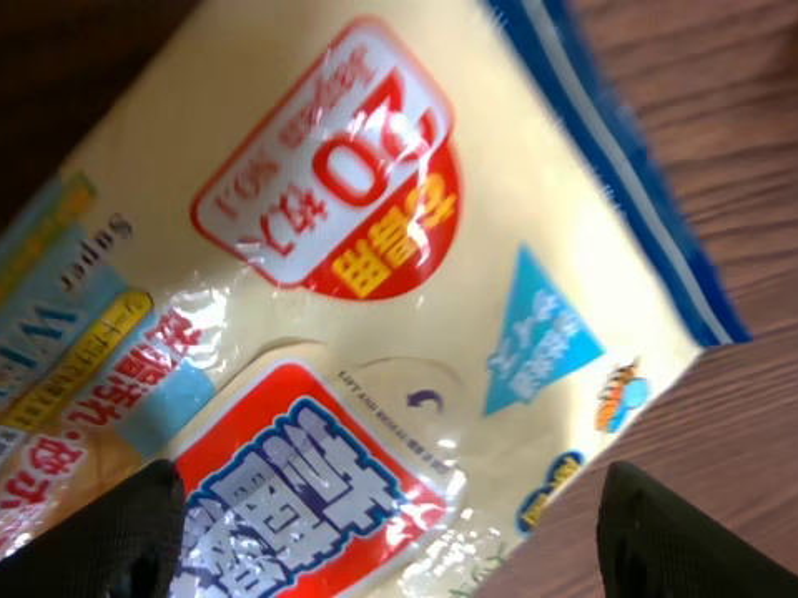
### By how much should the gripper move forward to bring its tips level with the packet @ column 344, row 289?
25 mm

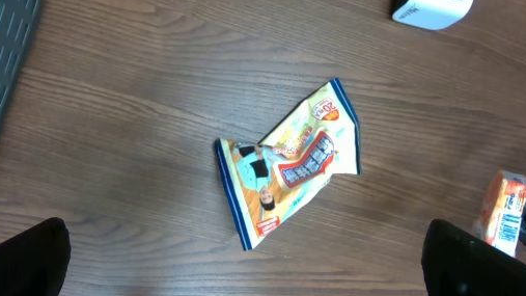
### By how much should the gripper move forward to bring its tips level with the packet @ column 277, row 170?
275 mm

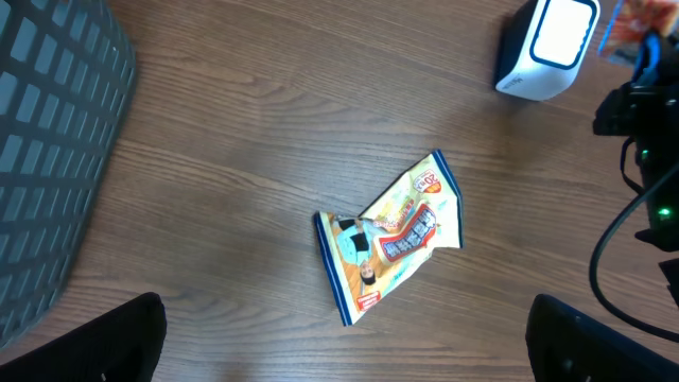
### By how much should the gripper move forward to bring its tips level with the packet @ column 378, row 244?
275 mm

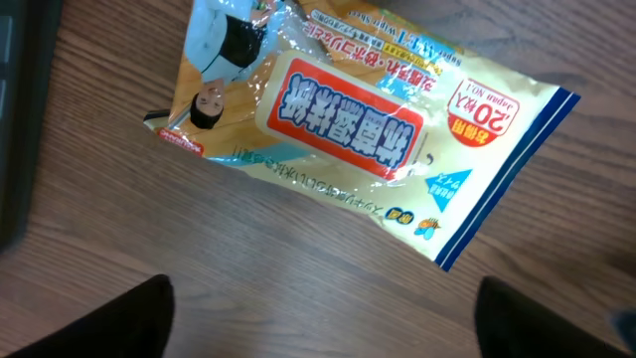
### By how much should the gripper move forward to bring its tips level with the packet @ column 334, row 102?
115 mm

